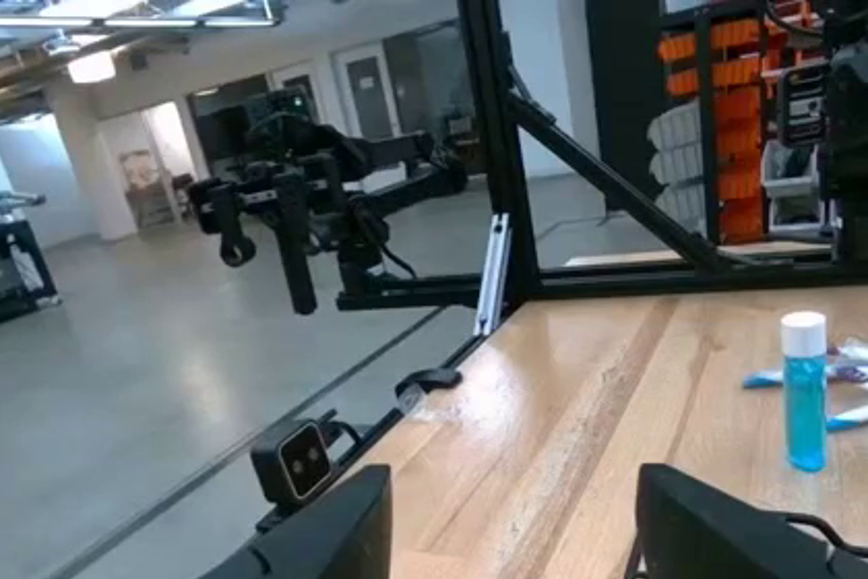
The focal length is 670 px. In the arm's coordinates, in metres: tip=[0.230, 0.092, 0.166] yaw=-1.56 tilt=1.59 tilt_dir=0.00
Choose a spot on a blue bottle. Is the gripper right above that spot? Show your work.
Blue bottle: pixel (802, 323)
Spot straight below the gripper: below the picture
Gap right in the picture ≈ 0.173 m
Gap up in the picture ≈ 0.256 m
Picture right, in the arm's axes = (cos(yaw), sin(yaw)) = (cos(-1.56), sin(-1.56)) = (0.011, -1.000)
Picture up, in the arm's axes = (-sin(yaw), cos(yaw)) = (1.000, 0.011)
Move = gap right * picture right + gap up * picture up = 0.173 * (0.011, -1.000) + 0.256 * (1.000, 0.011) = (0.258, -0.170) m
New position = tip + move = (0.230, 0.092) + (0.258, -0.170) = (0.488, -0.078) m
Distance to move = sqrt(0.258^2 + (-0.170)^2) = 0.309 m
Lined up (within 0.02 m)? 0.309 >= 0.02, so no
